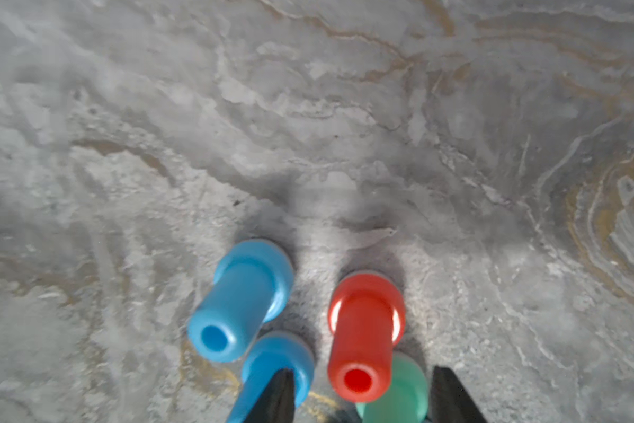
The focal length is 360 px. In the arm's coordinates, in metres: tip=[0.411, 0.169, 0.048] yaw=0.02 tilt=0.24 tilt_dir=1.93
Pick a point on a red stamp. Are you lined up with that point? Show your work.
Red stamp: at (361, 338)
Going straight down, the gripper lands at: (369, 385)
Offset right in the picture ~ -0.003 m
Offset up in the picture ~ 0.010 m
Picture right, in the arm's axes = (cos(yaw), sin(yaw)) = (cos(0.02), sin(0.02)) = (1.000, 0.020)
Picture up, in the arm's axes = (-sin(yaw), cos(yaw)) = (-0.020, 1.000)
Move = offset right * picture right + offset up * picture up = -0.003 * (1.000, 0.020) + 0.010 * (-0.020, 1.000) = (-0.003, 0.010) m
Target = tip + move = (0.411, 0.169) + (-0.003, 0.010) = (0.408, 0.179) m
Distance to move = sqrt((-0.003)**2 + 0.010**2) = 0.010 m
Lined up (within 0.02 m)? 0.010 < 0.02, so yes
